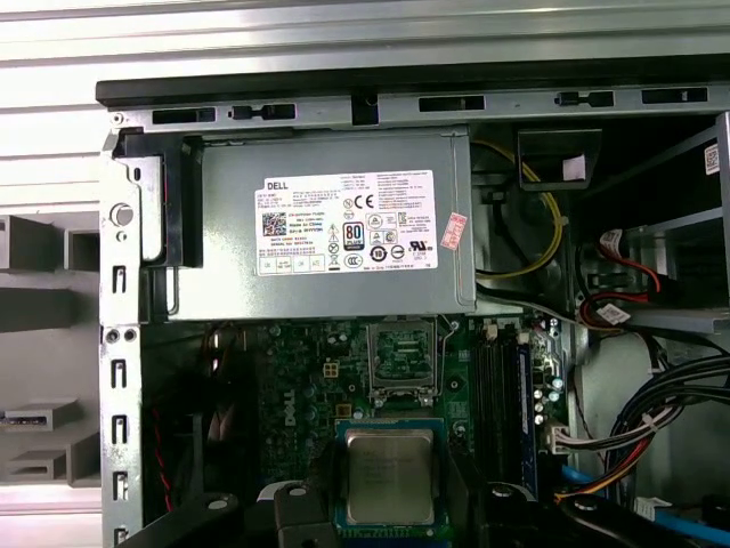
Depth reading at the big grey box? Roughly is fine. Roughly 19 cm
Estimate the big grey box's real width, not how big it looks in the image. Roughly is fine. Roughly 11 cm
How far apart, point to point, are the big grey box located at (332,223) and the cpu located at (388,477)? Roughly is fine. Roughly 10 cm
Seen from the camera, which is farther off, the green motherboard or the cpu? The green motherboard
